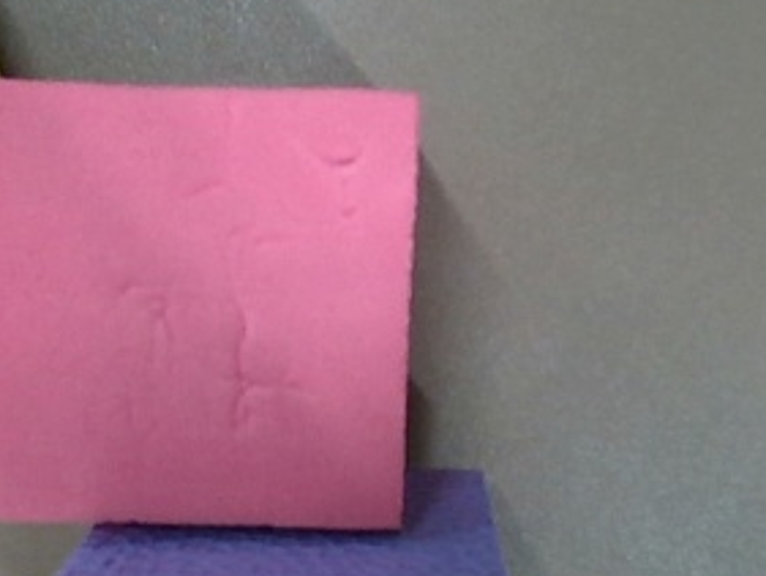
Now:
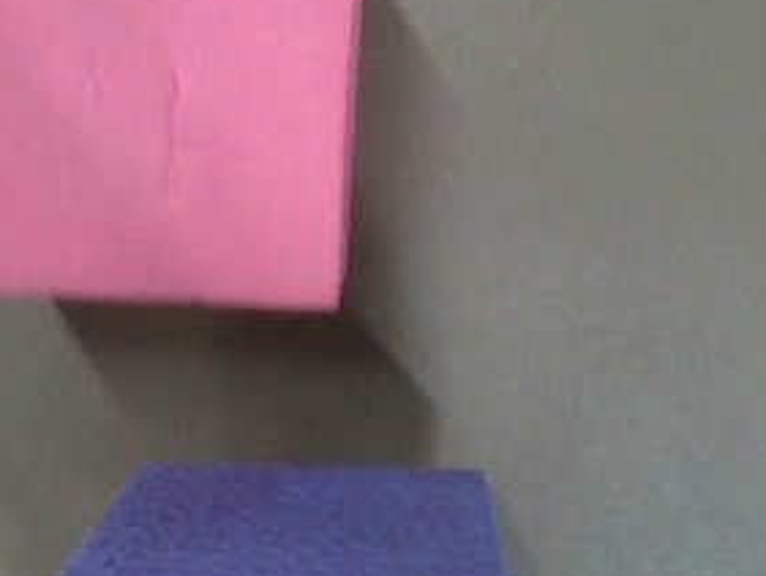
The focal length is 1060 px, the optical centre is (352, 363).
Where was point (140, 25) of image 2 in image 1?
[209, 272]
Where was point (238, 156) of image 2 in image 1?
[305, 392]
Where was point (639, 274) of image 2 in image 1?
[672, 426]
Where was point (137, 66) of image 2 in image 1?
[207, 310]
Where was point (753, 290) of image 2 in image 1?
out of view
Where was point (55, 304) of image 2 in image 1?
hidden
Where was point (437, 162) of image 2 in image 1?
[476, 325]
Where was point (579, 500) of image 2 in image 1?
out of view
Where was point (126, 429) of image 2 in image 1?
out of view
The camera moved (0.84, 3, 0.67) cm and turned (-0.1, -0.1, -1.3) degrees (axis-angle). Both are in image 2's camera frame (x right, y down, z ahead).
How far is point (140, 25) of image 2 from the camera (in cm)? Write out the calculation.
Match in image 1: (209, 272)
Lens distortion: small
With the camera's turn undone = (209, 272) rotated by (0.1, 0.1, 1.3) degrees = (213, 267)
Shift in y = 267 - 25 = 242 px
Pixels from centre = 267 - 363 = -96 px
Depth = (focal length * move down - pixels from centre * move ahead) / shift = (1060 * 3 - (-96) * 0.67) / 242 = (3180 - (-64.32)) / 242 = 3244.32 / 242 = 13.4 cm
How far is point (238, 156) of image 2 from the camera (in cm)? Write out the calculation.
Match in image 1: (305, 392)
Lens distortion: small
With the camera's turn undone = (305, 392) rotated by (0.1, 0.1, 1.3) degrees = (306, 389)
Shift in y = 389 - 156 = 233 px
Pixels from centre = 389 - 363 = 26 px
Depth = (focal length * move down - pixels from centre * move ahead) / shift = (1060 * 3 - 26 * 0.67) / 233 = (3180 - 17.42) / 233 = 3162.58 / 233 = 13.6 cm
